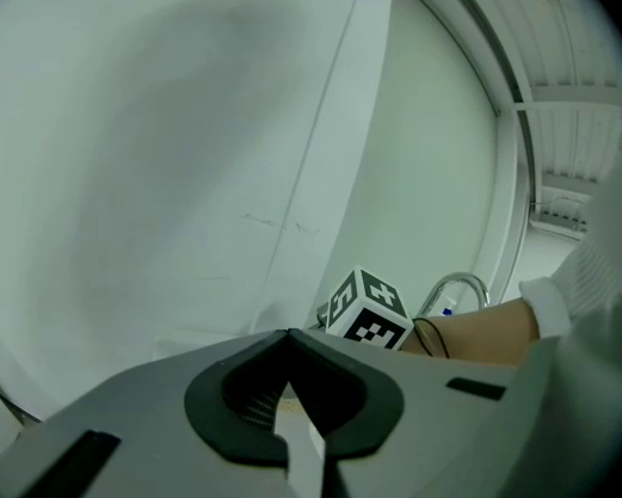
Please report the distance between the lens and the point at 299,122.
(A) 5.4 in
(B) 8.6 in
(B)
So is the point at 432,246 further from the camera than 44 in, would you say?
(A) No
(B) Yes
(A)
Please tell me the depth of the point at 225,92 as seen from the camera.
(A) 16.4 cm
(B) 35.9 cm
(A)
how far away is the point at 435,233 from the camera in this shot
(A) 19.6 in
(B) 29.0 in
(A)
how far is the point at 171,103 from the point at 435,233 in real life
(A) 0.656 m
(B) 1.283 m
(A)
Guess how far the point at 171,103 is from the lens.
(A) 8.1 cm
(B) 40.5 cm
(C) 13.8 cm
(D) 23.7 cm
(C)
